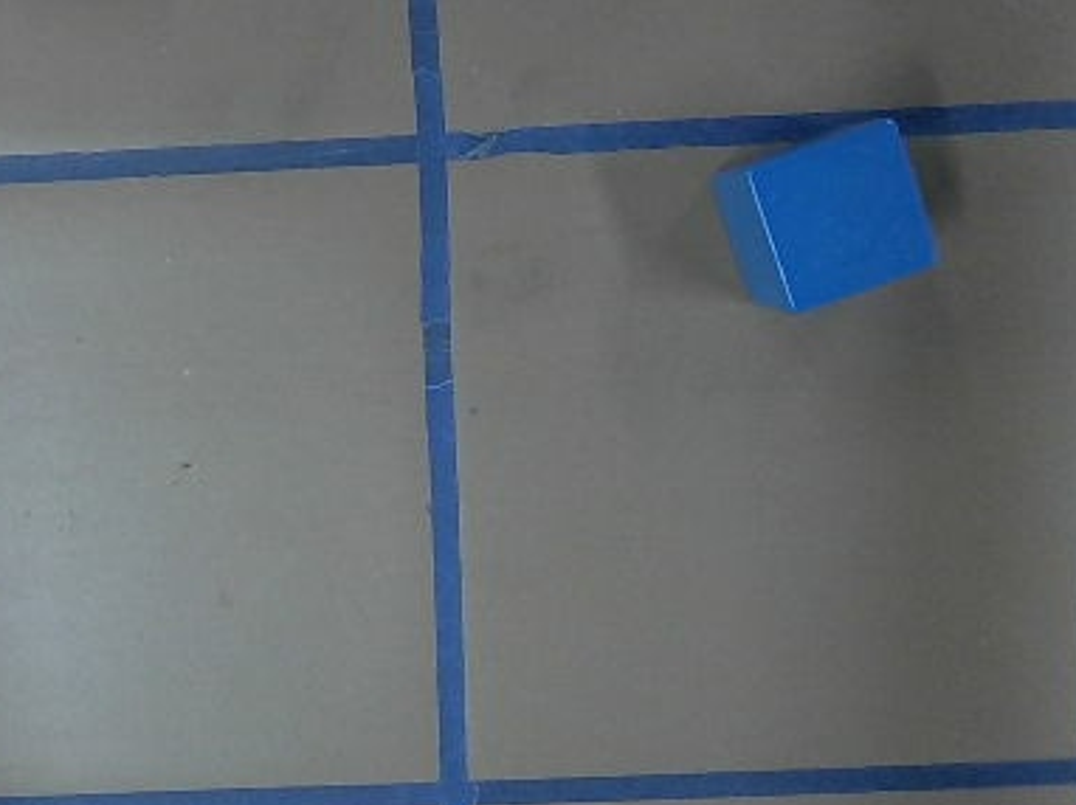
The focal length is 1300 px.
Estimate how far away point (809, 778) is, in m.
0.485
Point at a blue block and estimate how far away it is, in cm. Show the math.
Pixel: (829, 226)
Edges: (801, 146), (850, 293)
Size in pixels = √((850 - 801)² + (293 - 146)²) = 155 px
Actual size ≈ 4.9 cm
Depth = focal length · actual size / size in pixels = 1300 · 4.9 / 155 = 41.1 cm
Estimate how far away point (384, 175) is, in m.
0.460
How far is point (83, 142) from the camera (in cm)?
46.1
